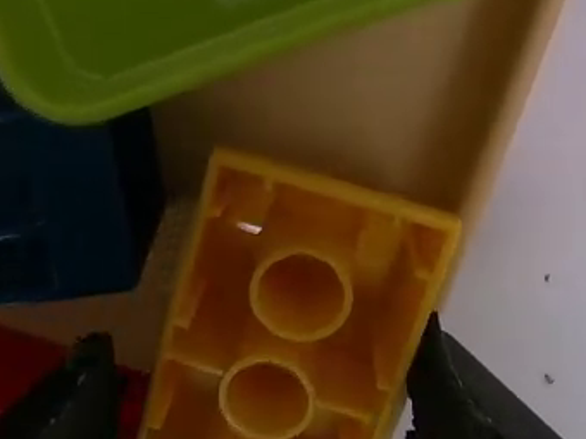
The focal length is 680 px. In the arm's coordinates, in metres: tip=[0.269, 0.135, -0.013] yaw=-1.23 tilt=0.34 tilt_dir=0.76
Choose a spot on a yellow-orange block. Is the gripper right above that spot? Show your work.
Yellow-orange block: pixel (266, 400)
Where the gripper would land: (259, 372)
Offset right in the image ≈ 0.001 m
Offset up in the image ≈ -0.003 m
Image right, in the arm's axes = (cos(yaw), sin(yaw)) = (cos(-1.23), sin(-1.23)) = (0.334, -0.942)
Image up, in the arm's axes = (-sin(yaw), cos(yaw)) = (0.942, 0.334)
Move = offset right × image right + offset up × image up = 0.001 × (0.334, -0.942) + (-0.003) × (0.942, 0.334) = (-0.002, -0.002) m
New position = tip + move = (0.269, 0.135) + (-0.002, -0.002) = (0.267, 0.133) m
Length of the move = √((-0.002)² + (-0.002)²) = 0.003 m
Lined up (within 0.02 m)? 0.003 < 0.02, so yes
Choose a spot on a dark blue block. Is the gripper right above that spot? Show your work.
Dark blue block: pixel (18, 183)
Where the gripper would land: (259, 372)
Offset right in the image ≈ -0.027 m
Offset up in the image ≈ 0.030 m
Image right, in the arm's axes = (cos(yaw), sin(yaw)) = (cos(-1.23), sin(-1.23)) = (0.334, -0.942)
Image up, in the arm's axes = (-sin(yaw), cos(yaw)) = (0.942, 0.334)
Move = offset right × image right + offset up × image up = -0.027 × (0.334, -0.942) + 0.030 × (0.942, 0.334) = (0.019, 0.035) m
New position = tip + move = (0.269, 0.135) + (0.019, 0.035) = (0.288, 0.170) m
Length of the move = √(0.019² + 0.035²) = 0.040 m
Lined up (within 0.02 m)? 0.040 ≥ 0.02, so no
